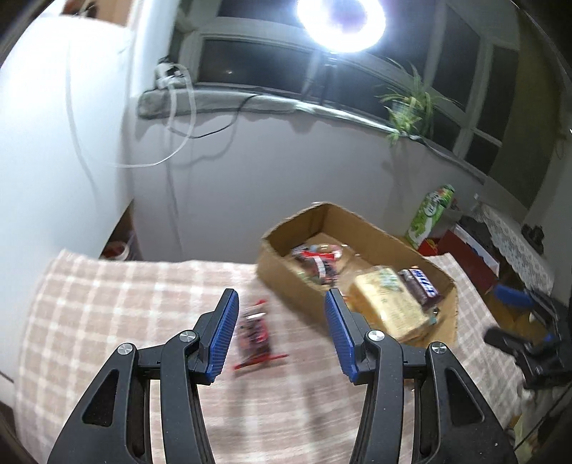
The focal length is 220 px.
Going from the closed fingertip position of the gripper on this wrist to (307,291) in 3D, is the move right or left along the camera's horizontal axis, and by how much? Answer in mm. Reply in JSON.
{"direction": "right", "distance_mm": 25}

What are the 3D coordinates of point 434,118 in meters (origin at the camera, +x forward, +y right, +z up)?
(1.278, 1.234, 0.966)

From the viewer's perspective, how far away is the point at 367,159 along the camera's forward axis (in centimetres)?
63.8

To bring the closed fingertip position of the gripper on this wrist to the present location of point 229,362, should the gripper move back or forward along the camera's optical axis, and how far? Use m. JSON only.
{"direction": "forward", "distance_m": 0.056}

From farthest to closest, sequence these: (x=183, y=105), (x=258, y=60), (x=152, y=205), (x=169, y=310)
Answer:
(x=258, y=60) → (x=152, y=205) → (x=183, y=105) → (x=169, y=310)

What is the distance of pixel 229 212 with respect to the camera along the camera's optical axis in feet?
2.197

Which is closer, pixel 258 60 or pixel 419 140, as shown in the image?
pixel 419 140

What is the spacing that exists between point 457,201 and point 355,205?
64.6 cm

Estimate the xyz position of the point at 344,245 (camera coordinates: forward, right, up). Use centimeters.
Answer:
(35.8, 10.2, -1.4)

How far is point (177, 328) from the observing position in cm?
19.9

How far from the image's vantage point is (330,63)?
49.2cm

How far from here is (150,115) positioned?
0.423m

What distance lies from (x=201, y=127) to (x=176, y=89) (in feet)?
0.424

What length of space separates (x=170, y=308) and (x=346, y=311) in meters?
0.201

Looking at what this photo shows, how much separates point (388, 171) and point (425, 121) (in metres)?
0.233

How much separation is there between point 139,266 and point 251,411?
0.219 meters

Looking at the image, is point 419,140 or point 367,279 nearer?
point 367,279

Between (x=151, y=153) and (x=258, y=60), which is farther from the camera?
(x=258, y=60)

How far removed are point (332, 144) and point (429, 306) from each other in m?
0.510

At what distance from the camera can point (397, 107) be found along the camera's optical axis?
59.9 cm

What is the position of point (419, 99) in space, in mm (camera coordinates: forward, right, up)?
(517, 456, 459)

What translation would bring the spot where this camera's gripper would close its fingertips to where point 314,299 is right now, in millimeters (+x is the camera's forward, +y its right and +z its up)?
(86, 33, -29)

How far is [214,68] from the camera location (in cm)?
93.3

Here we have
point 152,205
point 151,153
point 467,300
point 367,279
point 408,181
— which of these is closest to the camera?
point 367,279

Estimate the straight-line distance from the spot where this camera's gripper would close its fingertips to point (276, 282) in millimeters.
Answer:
124

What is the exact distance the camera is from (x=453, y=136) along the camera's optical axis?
1.393 metres

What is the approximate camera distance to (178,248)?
0.721 meters
